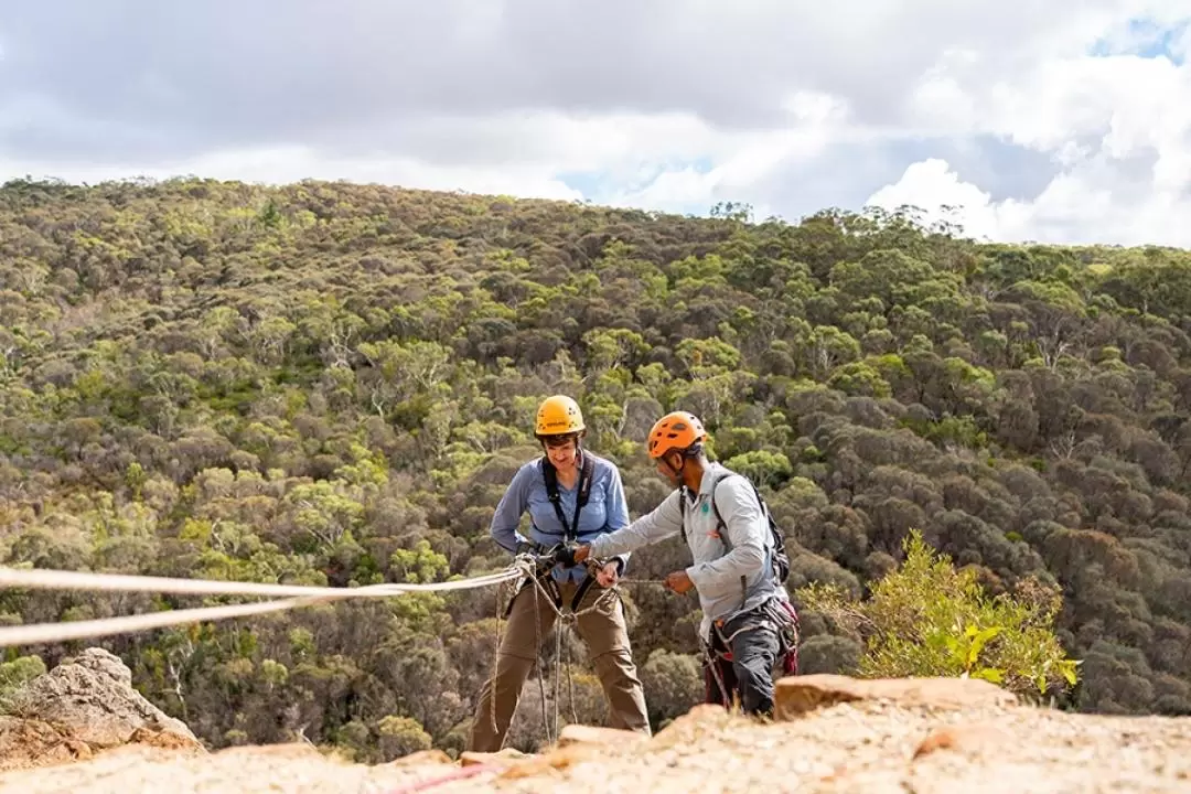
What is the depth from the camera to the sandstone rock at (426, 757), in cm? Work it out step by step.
Edges: (391, 762), (453, 759)
Real size across the line of sight ≈ 23.1 cm
Size in pixels = √((453 - 391)² + (762 - 759)²) = 62 px
Focal length ≈ 1020 px
Depth = focal length · real size / size in pixels = 1020 · 23.1 / 62 = 380.0 cm
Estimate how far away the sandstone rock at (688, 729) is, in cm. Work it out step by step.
Edges: (653, 744), (726, 709)
Real size across the line of sight ≈ 30.1 cm
Size in pixels = √((726 - 653)² + (744 - 709)²) = 81 px
Depth = focal length · real size / size in pixels = 1020 · 30.1 / 81 = 379.0 cm
